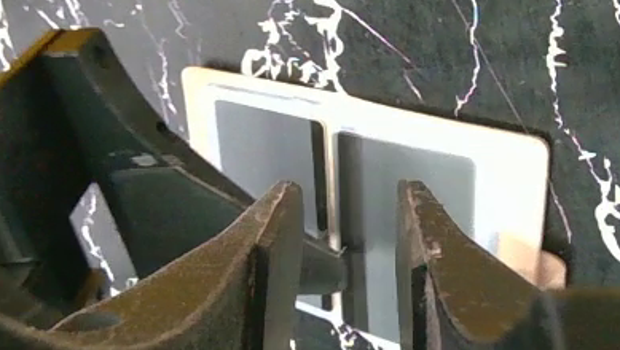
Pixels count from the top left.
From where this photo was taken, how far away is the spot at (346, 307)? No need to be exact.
28 centimetres
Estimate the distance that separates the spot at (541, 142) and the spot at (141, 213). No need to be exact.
14 centimetres
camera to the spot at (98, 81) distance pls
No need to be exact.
22 centimetres
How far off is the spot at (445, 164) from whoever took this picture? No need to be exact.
23 centimetres
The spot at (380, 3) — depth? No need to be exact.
23 centimetres
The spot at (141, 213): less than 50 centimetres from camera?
yes
